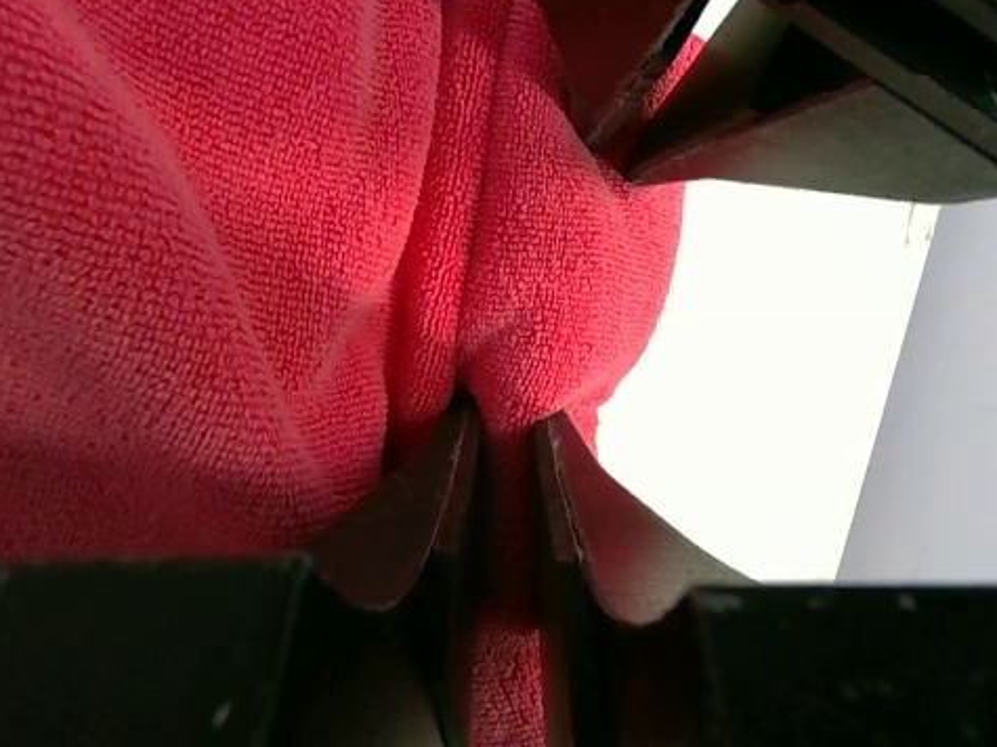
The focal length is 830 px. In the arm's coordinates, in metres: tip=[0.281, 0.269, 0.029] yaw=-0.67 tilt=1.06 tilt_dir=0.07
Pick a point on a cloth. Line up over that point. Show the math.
Cloth: pixel (210, 175)
Going straight down, the gripper lands at: (493, 419)
Error right in the picture ≈ -0.053 m
Error up in the picture ≈ 0.047 m
Picture right, in the arm's axes = (cos(yaw), sin(yaw)) = (cos(-0.67), sin(-0.67)) = (0.784, -0.621)
Picture up, in the arm's axes = (-sin(yaw), cos(yaw)) = (0.621, 0.784)
Move = error right × picture right + error up × picture up = -0.053 × (0.784, -0.621) + 0.047 × (0.621, 0.784) = (-0.012, 0.070) m
Goal = tip + move = (0.281, 0.269) + (-0.012, 0.070) = (0.269, 0.339) m
Length of the move = √((-0.012)² + 0.070²) = 0.071 m
Lined up before moving (within 0.02 m)? 0.071 ≥ 0.02, so no
